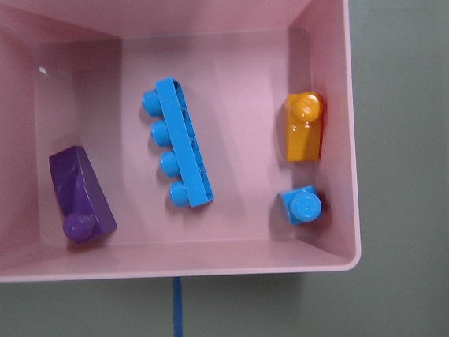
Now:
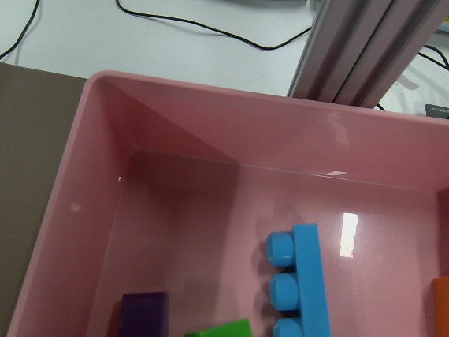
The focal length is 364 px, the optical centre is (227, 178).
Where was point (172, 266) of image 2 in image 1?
[84, 130]
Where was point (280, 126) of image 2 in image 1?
[119, 1]
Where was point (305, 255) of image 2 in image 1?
[168, 102]
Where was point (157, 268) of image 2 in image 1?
[74, 133]
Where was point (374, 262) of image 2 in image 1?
[236, 97]
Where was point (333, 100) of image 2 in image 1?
out of view
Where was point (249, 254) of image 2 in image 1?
[139, 110]
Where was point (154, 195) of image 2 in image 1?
[59, 78]
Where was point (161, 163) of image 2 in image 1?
[57, 51]
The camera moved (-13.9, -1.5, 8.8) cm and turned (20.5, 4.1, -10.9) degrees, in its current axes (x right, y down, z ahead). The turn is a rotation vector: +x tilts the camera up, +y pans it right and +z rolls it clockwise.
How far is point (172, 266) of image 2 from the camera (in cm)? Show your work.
In image 1: (84, 130)
Lens distortion: small
With the camera's turn undone = (84, 130) rotated by (-20.5, -4.1, 10.9) degrees = (52, 232)
Disparity in x = 52 - 172 = -120 px
Pixels from centre = 52 - 227 = -175 px
Depth = (focal length * move right - pixels from centre * move ahead) / disparity = (364 * (-13.9) - (-175) * 8.8) / (-120) = (-5059.6 - (-1540)) / (-120) = -3519.6 / (-120) = 29.3 cm
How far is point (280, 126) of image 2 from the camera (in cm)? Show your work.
In image 1: (119, 1)
Lens distortion: small
With the camera's turn undone = (119, 1) rotated by (-20.5, -4.1, 10.9) degrees = (124, 123)
Disparity in x = 124 - 280 = -156 px
Pixels from centre = 124 - 227 = -103 px
Depth = (focal length * move right - pixels from centre * move ahead) / disparity = (364 * (-13.9) - (-103) * 8.8) / (-156) = (-5059.6 - (-906.4)) / (-156) = -4153.2 / (-156) = 26.6 cm
